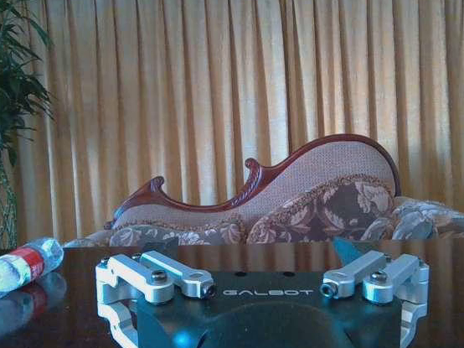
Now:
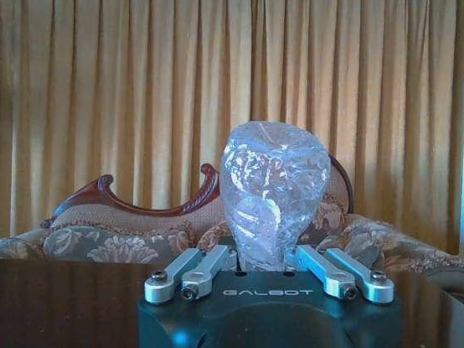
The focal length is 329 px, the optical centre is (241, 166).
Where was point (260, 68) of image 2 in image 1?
[294, 61]
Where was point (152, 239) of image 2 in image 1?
[206, 233]
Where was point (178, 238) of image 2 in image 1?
[230, 230]
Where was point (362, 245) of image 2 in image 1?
[413, 222]
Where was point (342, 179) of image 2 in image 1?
[386, 162]
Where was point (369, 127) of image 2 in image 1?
[410, 108]
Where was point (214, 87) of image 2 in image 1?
[250, 84]
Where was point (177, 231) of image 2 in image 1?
[228, 223]
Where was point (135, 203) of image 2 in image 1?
[185, 201]
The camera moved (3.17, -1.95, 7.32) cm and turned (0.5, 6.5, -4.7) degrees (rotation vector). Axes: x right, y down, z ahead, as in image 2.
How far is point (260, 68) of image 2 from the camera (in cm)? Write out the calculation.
Match in image 1: (294, 61)
Lens distortion: small
With the camera's turn undone = (294, 61) rotated by (-0.5, -6.5, 4.7) degrees = (264, 69)
Parallax in x = 264 - 260 = 4 px, too small to triangulate
Estimated depth ~ 235.0 cm
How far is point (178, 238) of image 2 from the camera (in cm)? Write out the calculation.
Match in image 1: (230, 230)
Lens distortion: small
With the camera's turn undone = (230, 230) rotated by (-0.5, -6.5, 4.7) degrees = (187, 231)
Parallax in x = 187 - 178 = 9 px, too small to triangulate
Estimated depth ~ 158.9 cm
